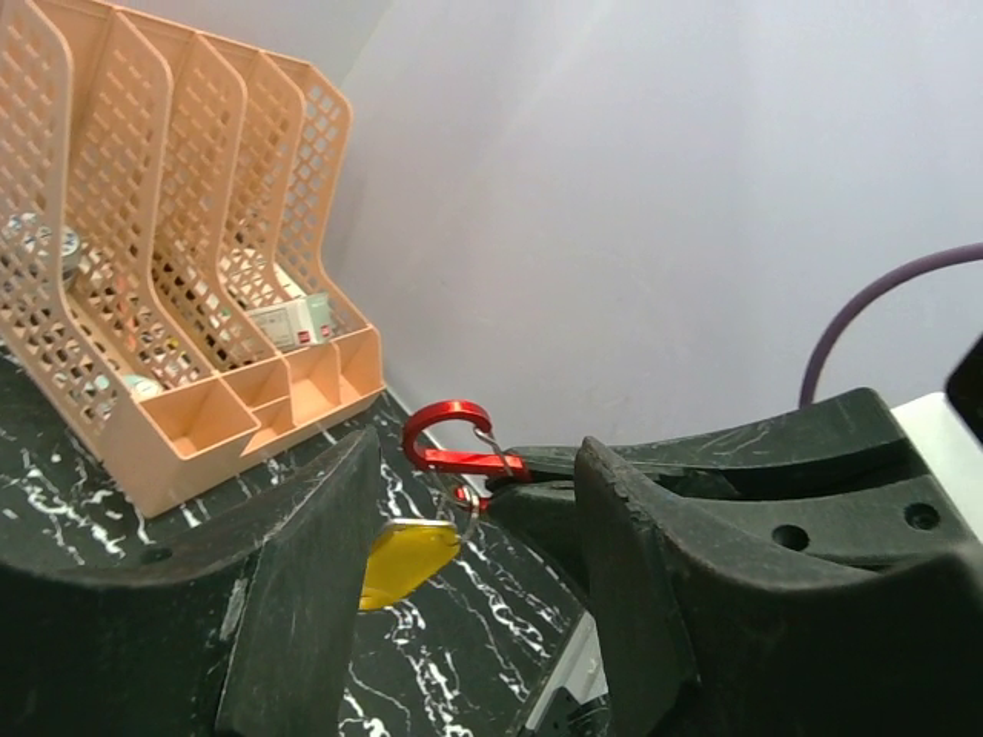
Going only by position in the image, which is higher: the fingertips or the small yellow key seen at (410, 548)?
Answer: the fingertips
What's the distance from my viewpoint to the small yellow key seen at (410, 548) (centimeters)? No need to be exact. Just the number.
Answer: 17
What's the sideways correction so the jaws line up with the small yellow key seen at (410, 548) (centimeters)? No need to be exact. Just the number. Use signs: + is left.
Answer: +2
